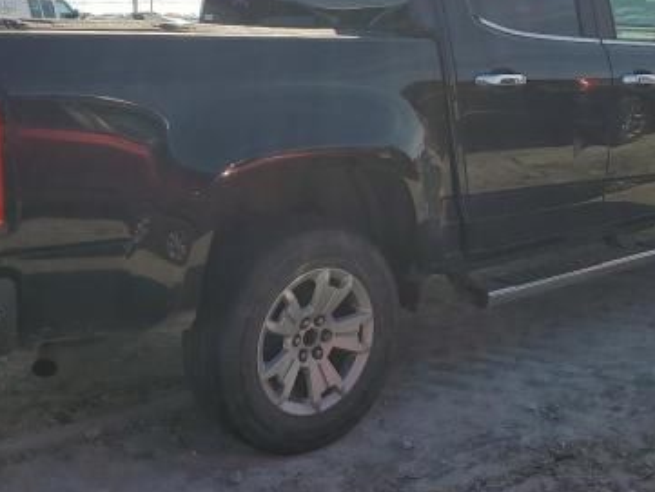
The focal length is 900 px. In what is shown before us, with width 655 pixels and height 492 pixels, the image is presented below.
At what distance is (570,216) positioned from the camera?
4.09 meters

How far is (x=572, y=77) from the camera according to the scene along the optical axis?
12.8ft

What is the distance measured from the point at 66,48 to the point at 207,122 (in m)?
0.48

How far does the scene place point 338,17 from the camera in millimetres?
3789

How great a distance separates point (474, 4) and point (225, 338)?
1.72 metres

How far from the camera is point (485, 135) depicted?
358 cm

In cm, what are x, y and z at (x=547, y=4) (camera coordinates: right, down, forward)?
(98, -108, 397)

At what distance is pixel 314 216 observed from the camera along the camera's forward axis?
3234 millimetres

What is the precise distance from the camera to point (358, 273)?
325cm

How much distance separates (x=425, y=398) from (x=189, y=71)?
1.76 meters

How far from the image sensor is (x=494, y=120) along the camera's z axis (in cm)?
360

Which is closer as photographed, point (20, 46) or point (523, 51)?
point (20, 46)

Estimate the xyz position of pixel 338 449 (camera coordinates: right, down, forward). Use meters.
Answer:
(0.04, 0.74, 3.33)

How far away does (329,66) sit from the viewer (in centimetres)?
308

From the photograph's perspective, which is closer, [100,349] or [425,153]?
[425,153]

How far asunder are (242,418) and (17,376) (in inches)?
50.6

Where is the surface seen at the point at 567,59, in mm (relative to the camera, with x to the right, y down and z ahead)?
(1040, -812, 3882)

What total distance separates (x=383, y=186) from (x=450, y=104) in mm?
421

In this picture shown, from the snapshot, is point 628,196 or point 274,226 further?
point 628,196

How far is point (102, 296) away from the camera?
2.71m

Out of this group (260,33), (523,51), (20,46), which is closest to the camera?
(20,46)

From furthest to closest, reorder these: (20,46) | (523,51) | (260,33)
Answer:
(523,51) > (260,33) > (20,46)

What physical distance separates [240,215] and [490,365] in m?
1.58
